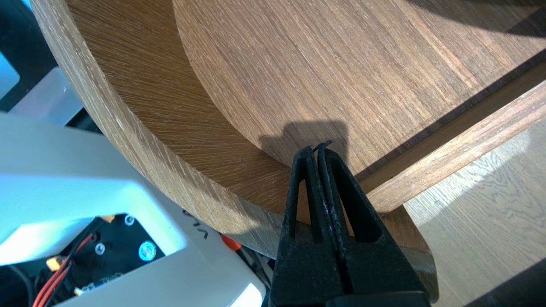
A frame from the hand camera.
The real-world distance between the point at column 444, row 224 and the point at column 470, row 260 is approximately 10 centimetres.
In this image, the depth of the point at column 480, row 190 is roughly 63 centimetres.
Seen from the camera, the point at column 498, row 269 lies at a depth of 62 centimetres.
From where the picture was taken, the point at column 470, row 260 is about 63 centimetres away.
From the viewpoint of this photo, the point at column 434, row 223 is 66 centimetres away.
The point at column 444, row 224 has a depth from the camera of 65 centimetres.
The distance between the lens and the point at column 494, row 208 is 62 centimetres.
